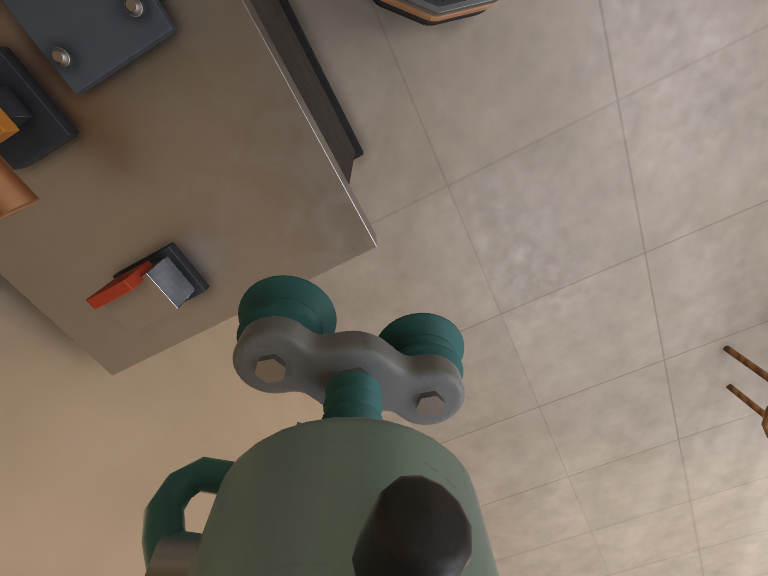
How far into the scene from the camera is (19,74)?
414mm

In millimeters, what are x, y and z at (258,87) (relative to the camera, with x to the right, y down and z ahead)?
(-149, -238, 446)

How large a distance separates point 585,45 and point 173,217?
1.278 metres

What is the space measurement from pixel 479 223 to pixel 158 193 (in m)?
1.115

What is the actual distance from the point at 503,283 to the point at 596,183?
483 mm

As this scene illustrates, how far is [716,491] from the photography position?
222.0cm

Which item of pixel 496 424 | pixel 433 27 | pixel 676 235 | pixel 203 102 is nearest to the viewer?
pixel 203 102

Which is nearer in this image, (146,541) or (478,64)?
(146,541)

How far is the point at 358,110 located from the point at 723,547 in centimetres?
353.9

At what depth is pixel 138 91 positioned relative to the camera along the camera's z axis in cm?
44.2

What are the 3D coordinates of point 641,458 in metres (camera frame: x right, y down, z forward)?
(1.406, 0.931, 2.052)

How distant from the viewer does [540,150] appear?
1.284m

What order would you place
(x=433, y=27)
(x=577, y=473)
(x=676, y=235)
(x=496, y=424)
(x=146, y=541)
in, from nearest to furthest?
(x=146, y=541)
(x=433, y=27)
(x=676, y=235)
(x=496, y=424)
(x=577, y=473)

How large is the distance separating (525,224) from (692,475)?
1.938m

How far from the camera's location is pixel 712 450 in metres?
2.047

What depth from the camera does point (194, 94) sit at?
0.446 m

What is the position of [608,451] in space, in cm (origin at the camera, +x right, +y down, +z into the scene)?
(120.3, 87.6, 201.3)

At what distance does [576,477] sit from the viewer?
210.2 centimetres

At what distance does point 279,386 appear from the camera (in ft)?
0.359

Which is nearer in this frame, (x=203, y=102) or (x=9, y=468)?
(x=203, y=102)

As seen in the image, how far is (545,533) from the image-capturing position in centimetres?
234.2

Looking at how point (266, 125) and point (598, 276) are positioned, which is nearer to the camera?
point (266, 125)

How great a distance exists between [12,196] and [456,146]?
114.9cm
